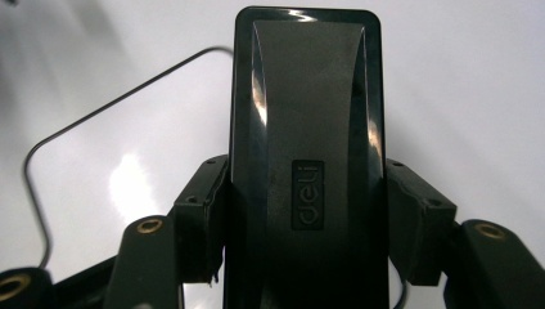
Is the black eraser at (309, 160) nearer the camera than the point at (409, 13) is?
A) No
B) Yes
B) Yes
Which has the larger depth value, the point at (104, 156) or the point at (293, 57)?
A) the point at (293, 57)
B) the point at (104, 156)
B) the point at (104, 156)
how far the black eraser at (309, 160) from the point at (247, 269)
A) 17 millimeters
B) 9 millimeters
C) 5 millimeters
D) 33 millimeters
D) 33 millimeters
How far away from the viewer does the point at (187, 148) sit?
A) 180 millimeters
B) 126 millimeters
A) 180 millimeters
